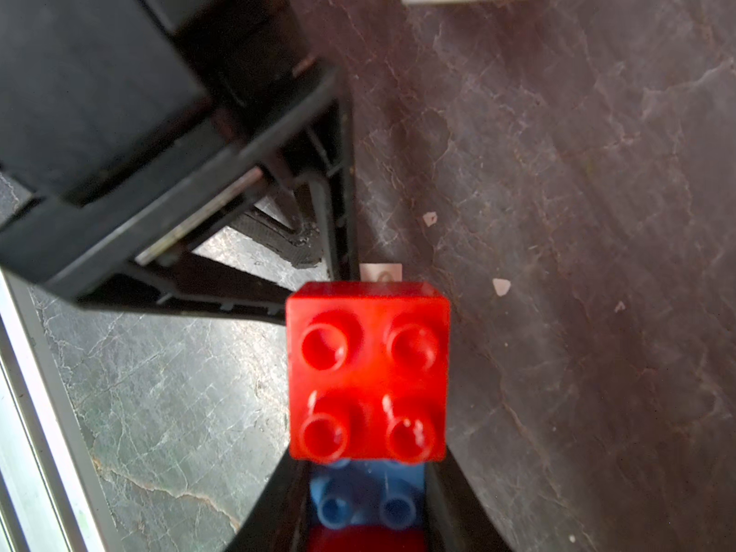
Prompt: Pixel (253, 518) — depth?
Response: 6.3 centimetres

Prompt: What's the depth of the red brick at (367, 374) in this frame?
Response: 6.1 centimetres

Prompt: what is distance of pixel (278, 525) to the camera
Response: 6.1 centimetres

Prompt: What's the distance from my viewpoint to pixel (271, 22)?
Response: 6.1 centimetres

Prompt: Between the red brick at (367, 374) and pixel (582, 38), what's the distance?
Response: 19.4 centimetres

